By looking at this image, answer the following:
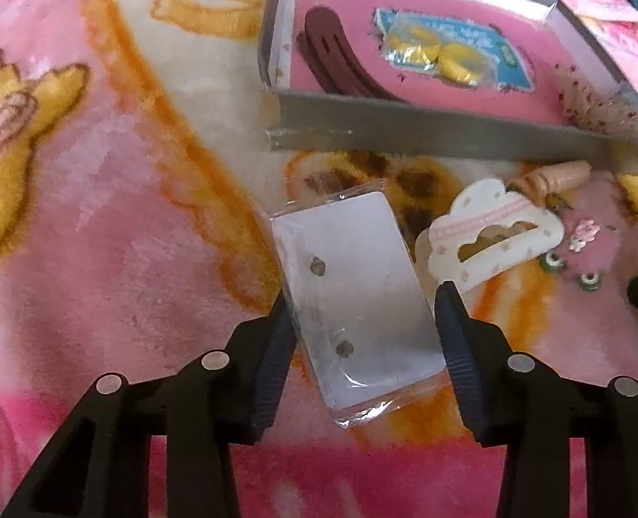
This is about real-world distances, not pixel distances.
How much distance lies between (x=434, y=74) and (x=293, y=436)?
23.0 cm

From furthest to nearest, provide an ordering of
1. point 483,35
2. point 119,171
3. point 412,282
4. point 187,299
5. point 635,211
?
point 483,35, point 635,211, point 119,171, point 187,299, point 412,282

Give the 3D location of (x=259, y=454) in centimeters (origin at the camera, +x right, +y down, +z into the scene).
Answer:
(-2.3, 7.1, 12.0)

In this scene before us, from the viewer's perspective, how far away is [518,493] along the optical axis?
45 mm

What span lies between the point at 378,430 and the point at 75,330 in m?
0.12

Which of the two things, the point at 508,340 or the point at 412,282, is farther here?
the point at 508,340

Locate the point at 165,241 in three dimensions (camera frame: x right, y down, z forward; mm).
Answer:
(-66, -5, 149)

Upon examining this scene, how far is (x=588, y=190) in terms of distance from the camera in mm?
197

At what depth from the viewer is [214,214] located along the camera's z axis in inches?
6.25

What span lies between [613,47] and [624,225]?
0.27 m

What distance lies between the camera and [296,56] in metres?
0.21

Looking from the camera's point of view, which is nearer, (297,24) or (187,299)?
(187,299)

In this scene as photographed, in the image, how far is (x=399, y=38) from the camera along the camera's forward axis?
21.9 cm

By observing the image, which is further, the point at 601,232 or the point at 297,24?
the point at 297,24

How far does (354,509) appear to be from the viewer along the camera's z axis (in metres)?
0.12

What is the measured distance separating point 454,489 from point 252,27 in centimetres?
29.2

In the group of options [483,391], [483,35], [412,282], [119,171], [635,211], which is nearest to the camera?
[483,391]

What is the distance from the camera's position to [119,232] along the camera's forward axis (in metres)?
0.15

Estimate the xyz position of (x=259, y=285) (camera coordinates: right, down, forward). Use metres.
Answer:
(-0.024, 0.011, 0.148)

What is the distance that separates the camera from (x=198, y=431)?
63 mm

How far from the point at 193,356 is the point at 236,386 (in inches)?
2.34

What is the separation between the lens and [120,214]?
0.494ft

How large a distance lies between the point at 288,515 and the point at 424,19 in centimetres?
33.7
